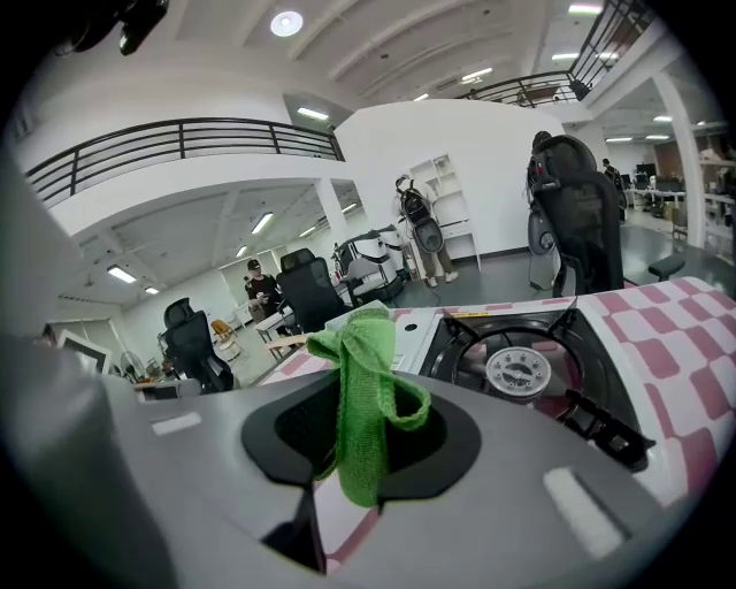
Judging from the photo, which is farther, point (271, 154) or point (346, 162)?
point (346, 162)

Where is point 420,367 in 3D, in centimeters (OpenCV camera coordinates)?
(6.5, 9.7, 19.3)

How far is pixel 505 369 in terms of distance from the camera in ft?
0.48

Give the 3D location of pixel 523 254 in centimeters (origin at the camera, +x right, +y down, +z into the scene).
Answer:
(246.8, -50.7, 215.0)

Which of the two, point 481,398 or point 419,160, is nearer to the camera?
point 481,398

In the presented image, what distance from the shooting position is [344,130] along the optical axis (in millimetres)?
2941

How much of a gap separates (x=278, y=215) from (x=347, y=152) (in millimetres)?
2503

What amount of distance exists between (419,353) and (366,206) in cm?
370.9

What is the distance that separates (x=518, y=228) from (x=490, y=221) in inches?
18.13

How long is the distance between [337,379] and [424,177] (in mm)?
3260

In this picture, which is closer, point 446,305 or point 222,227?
point 446,305

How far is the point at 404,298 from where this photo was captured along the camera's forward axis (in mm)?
2460

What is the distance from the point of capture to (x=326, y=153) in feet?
10.40

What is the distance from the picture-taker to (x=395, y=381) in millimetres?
80

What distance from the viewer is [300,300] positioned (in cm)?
157.2

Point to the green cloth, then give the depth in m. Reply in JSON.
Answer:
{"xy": [368, 346], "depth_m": 0.090}

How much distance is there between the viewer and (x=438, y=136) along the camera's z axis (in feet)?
7.06

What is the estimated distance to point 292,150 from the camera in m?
2.59
